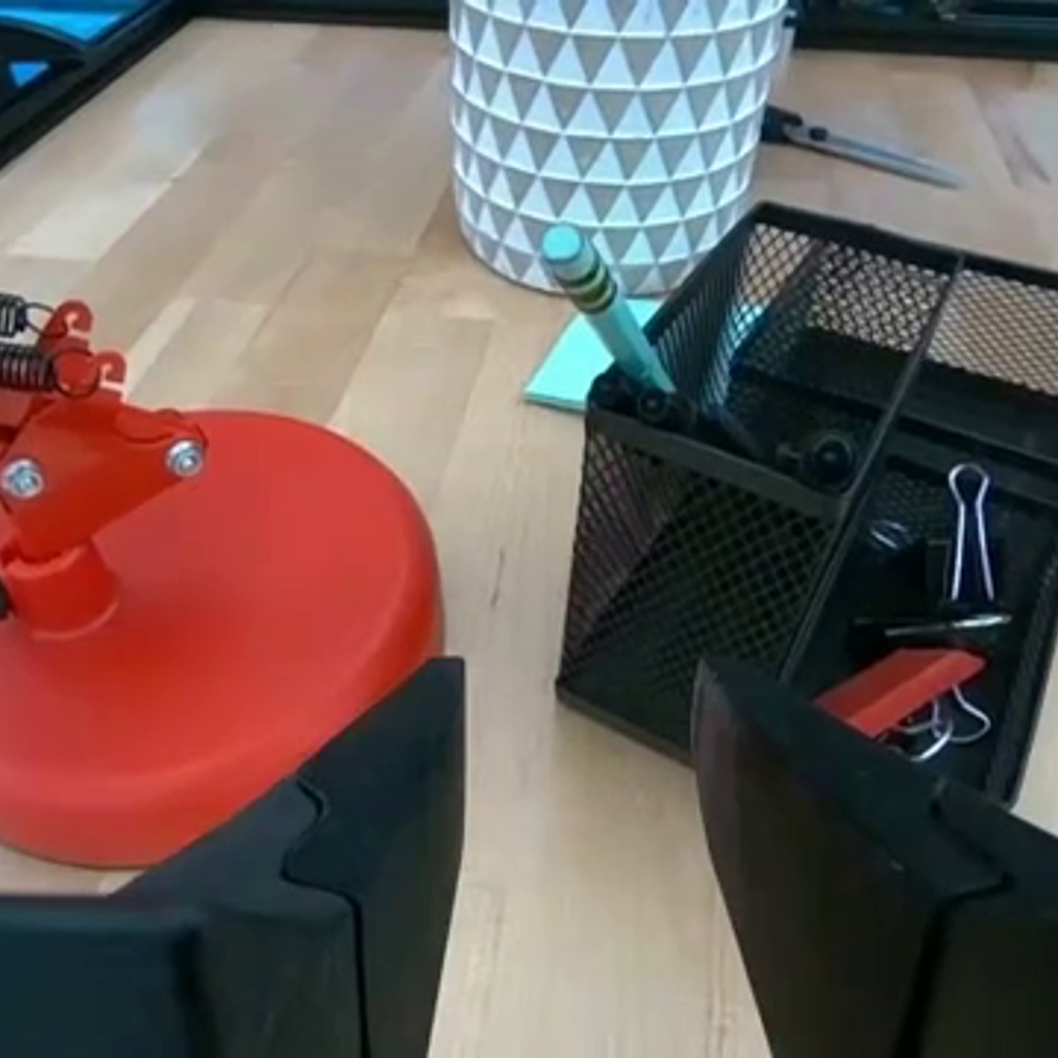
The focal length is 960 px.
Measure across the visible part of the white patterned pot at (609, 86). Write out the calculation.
Actual size ~ 12.3 cm
Opposite edges: (454, 146), (756, 146)
Size in the image = 756 - 454 = 302 px
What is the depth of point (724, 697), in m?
0.093
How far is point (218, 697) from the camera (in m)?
0.223
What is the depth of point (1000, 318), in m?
0.329
